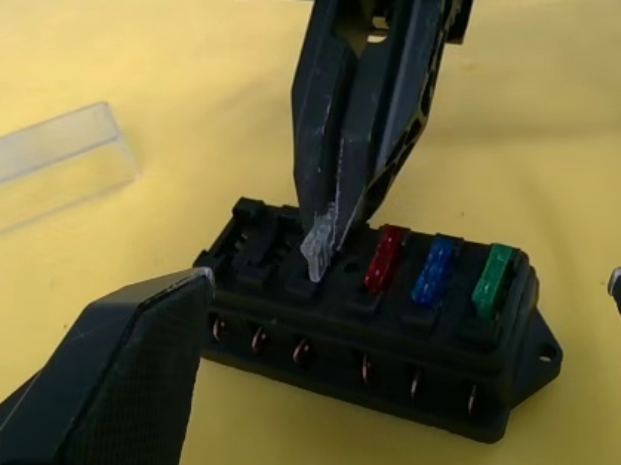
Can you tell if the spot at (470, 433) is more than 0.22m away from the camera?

Nope

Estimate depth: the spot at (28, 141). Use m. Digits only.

0.262

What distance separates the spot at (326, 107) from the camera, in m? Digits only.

0.145

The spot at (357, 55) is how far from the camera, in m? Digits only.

0.155

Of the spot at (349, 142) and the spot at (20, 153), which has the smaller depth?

spot at (349, 142)

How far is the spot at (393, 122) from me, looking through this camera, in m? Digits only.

0.143

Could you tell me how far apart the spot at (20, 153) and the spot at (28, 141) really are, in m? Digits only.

0.006

